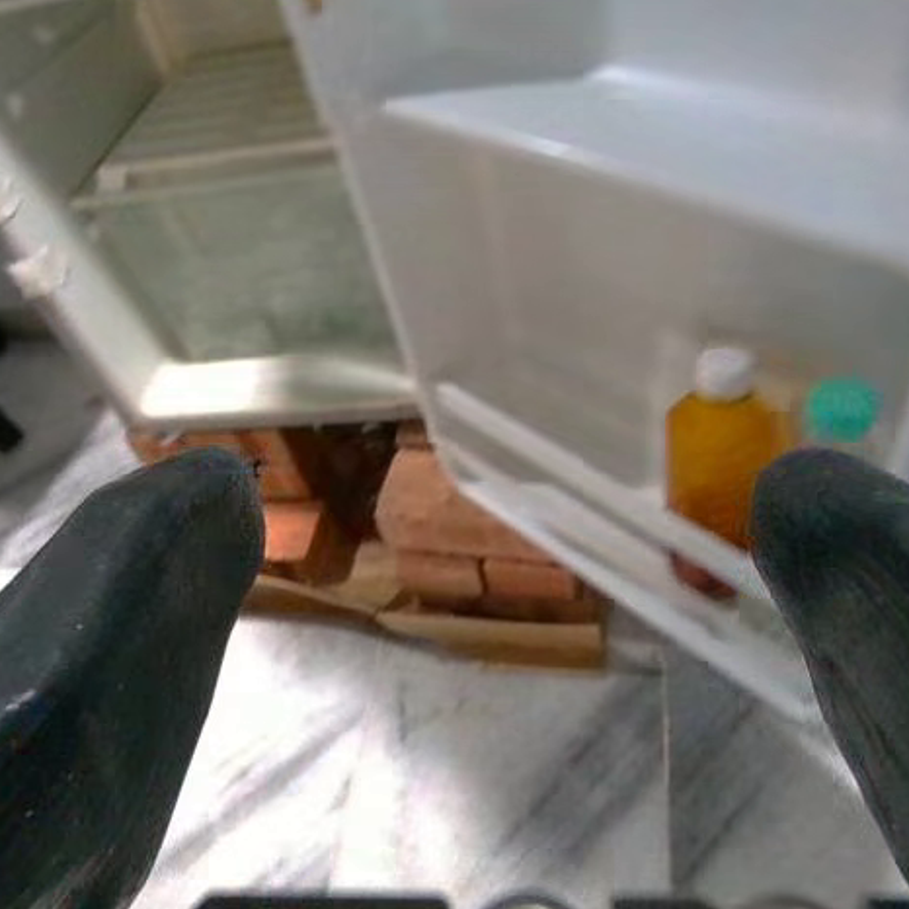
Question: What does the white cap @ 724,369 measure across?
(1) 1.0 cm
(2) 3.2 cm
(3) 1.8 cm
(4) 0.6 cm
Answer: (2)

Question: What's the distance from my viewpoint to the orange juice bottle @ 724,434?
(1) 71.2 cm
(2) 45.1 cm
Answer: (2)

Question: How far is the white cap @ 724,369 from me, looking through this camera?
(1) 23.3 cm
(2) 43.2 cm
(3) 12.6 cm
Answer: (2)

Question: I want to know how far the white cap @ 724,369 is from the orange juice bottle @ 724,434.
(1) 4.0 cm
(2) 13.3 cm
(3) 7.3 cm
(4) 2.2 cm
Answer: (1)

